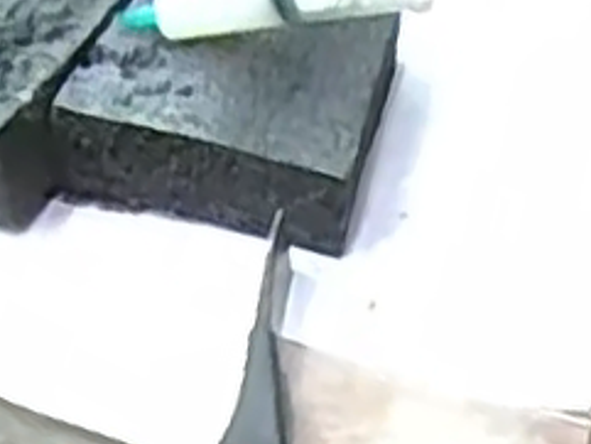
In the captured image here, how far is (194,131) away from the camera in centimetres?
39.6

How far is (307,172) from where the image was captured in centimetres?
38.9

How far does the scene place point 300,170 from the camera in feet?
1.278

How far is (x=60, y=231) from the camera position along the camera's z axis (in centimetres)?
41.6

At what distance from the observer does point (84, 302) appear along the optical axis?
0.421 m

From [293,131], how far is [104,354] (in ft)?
0.290

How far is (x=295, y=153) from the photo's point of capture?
39.1 cm

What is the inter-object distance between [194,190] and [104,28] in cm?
6.4

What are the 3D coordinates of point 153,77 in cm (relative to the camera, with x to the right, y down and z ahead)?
(-4.1, -4.1, 41.3)

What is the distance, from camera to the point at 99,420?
417mm

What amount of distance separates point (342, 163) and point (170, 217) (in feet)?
0.192

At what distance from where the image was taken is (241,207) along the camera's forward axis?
1.323 ft

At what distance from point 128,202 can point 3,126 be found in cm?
4.4

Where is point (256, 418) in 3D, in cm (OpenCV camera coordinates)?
(-0.9, 4.6, 33.3)

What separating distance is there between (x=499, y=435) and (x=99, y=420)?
0.124 metres

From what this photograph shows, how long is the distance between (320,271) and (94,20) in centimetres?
10.6

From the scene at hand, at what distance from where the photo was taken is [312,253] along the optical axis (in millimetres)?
401

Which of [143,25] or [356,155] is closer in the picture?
[356,155]

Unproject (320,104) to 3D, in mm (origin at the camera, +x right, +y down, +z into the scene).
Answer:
(7, -33, 404)
